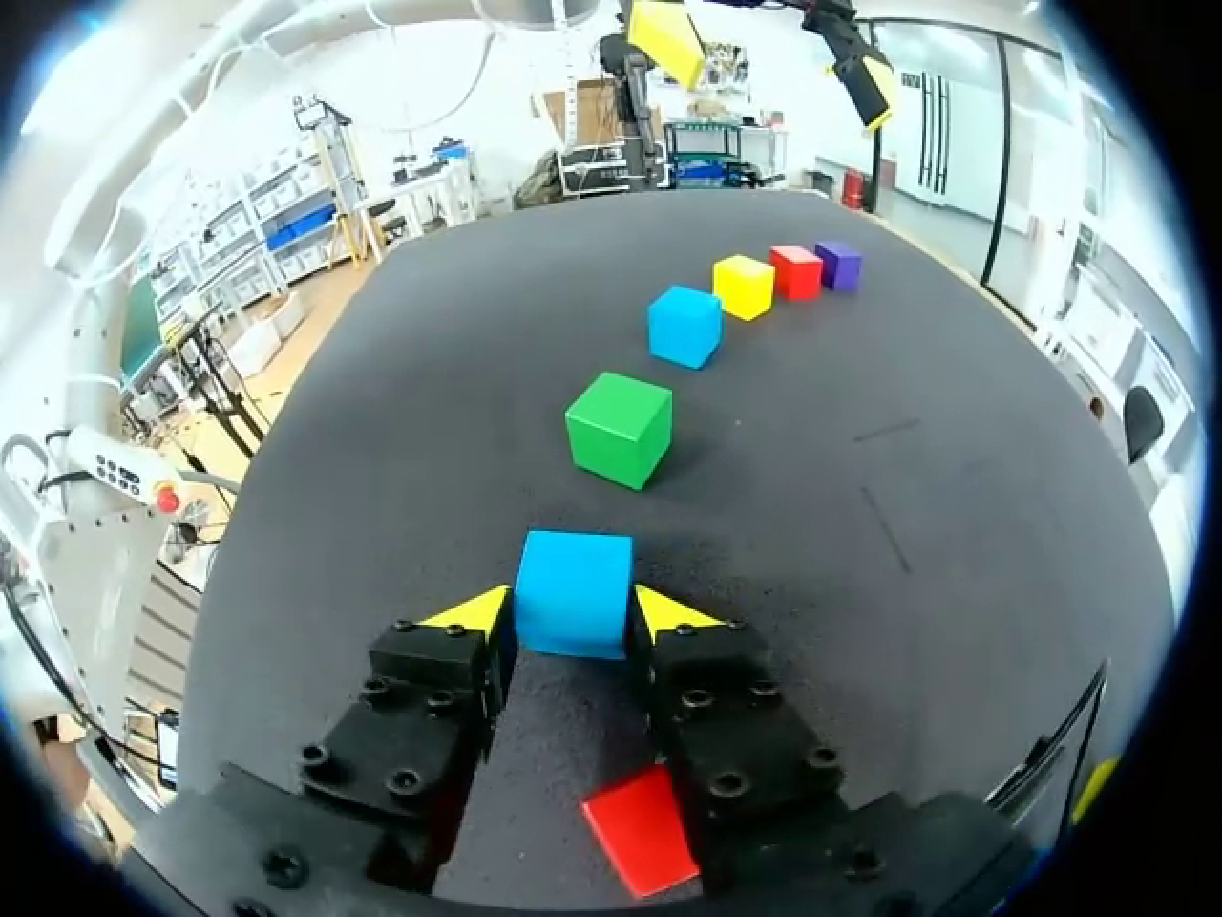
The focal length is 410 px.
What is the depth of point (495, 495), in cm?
16.2
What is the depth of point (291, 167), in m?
2.531
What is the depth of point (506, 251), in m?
0.368
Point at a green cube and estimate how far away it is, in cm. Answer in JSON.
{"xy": [621, 430], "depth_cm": 13.8}
